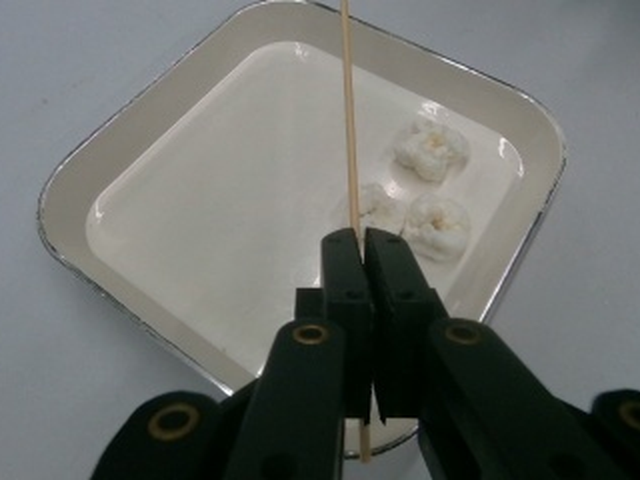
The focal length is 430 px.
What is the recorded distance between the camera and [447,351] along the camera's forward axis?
0.066 m

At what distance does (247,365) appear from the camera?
13.8 centimetres

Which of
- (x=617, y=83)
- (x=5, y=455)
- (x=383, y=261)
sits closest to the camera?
(x=383, y=261)

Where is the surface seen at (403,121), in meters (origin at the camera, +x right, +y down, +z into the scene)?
(0.035, -0.050, 0.183)

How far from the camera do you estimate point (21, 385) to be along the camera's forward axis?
13.6 centimetres

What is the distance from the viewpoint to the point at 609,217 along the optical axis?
16.4 cm

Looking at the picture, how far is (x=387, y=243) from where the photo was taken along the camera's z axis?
94mm

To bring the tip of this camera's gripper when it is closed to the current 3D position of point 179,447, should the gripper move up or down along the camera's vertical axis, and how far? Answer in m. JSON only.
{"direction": "down", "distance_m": 0.019}

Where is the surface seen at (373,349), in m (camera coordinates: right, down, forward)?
(0.010, 0.021, 0.082)

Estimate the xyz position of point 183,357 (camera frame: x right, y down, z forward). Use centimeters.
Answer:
(-3.9, 3.3, 12.1)

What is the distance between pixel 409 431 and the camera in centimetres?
10.1

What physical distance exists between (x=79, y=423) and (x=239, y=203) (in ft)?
0.293

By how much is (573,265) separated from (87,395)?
0.170 meters

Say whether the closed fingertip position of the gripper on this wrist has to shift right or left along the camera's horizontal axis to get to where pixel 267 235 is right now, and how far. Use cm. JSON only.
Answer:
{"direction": "left", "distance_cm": 2.8}

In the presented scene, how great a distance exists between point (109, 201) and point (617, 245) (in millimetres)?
191

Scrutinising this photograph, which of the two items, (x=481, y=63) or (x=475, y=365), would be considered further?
(x=481, y=63)

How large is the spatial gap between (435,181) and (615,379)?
0.088m

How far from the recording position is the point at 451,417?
6.4cm

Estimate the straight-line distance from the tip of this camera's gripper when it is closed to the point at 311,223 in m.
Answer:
0.051

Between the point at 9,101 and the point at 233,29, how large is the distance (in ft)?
0.351

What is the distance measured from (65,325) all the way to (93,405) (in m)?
0.030

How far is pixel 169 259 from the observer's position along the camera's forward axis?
0.507 feet

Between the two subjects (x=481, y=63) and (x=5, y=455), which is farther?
(x=481, y=63)

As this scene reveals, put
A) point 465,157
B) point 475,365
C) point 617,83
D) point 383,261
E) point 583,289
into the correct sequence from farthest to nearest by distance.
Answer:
point 617,83, point 465,157, point 583,289, point 383,261, point 475,365

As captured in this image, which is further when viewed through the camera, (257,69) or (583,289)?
(257,69)

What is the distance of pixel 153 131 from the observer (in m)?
0.174

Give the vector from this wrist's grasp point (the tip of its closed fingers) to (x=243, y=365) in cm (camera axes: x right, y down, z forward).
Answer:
(-3.3, 3.3, 2.5)
